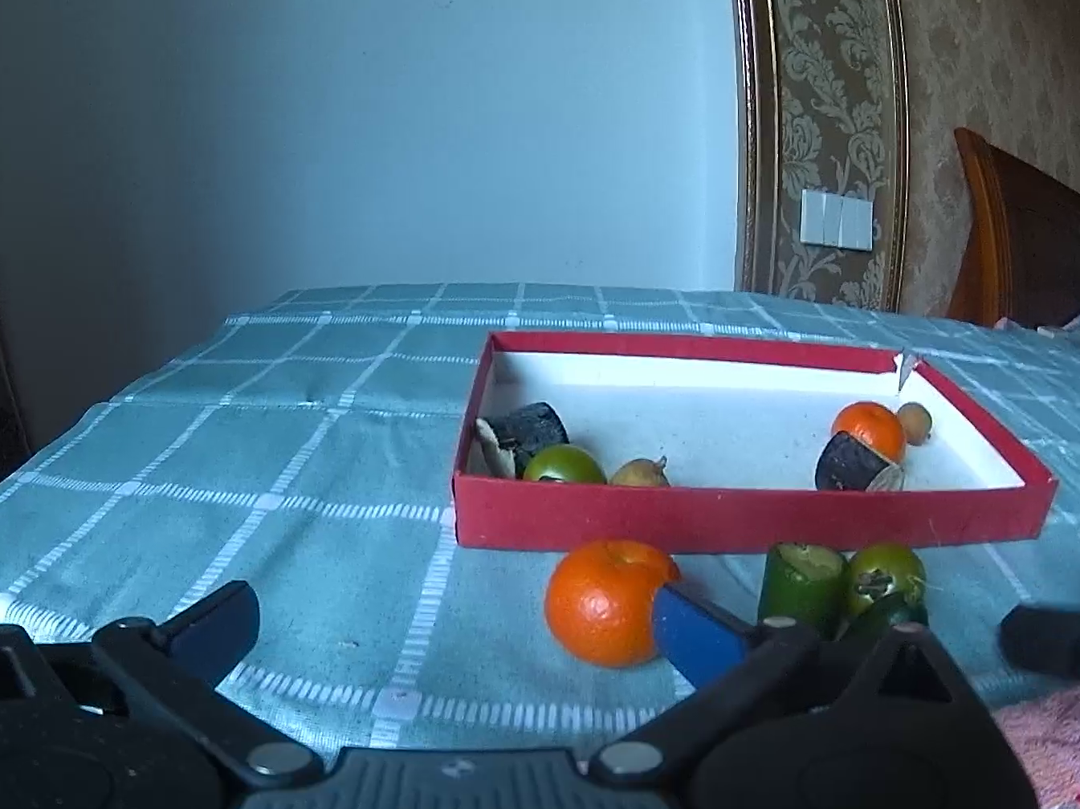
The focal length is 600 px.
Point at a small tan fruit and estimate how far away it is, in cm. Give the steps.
Pixel: (641, 473)
Edge pixels: (614, 471), (665, 471)
Size in the image = 665 - 614 = 51 px
Real size ~ 2.1 cm
Depth = focal length * real size / size in the image = 600 * 2.1 / 51 = 24.7 cm
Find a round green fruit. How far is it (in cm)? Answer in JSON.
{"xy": [564, 465], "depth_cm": 23.7}
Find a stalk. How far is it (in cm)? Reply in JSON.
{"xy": [884, 577], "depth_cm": 16.3}
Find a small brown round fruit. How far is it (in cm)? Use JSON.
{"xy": [914, 420], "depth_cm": 28.8}
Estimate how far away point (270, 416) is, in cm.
36.4
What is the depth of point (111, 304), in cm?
82.6
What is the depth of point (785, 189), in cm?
78.7
